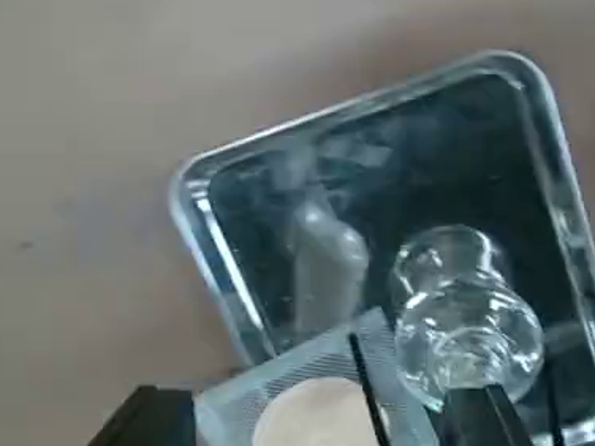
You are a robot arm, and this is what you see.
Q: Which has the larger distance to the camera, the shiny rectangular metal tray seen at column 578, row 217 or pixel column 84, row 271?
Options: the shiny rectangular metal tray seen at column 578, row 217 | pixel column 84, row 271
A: pixel column 84, row 271
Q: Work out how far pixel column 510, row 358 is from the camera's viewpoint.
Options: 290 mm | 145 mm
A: 290 mm
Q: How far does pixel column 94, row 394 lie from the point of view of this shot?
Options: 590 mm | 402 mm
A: 402 mm
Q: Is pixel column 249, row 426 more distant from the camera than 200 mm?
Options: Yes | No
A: Yes
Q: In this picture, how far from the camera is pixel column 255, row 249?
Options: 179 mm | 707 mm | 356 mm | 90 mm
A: 356 mm
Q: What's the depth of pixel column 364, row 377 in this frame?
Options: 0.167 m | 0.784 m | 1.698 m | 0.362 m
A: 0.362 m
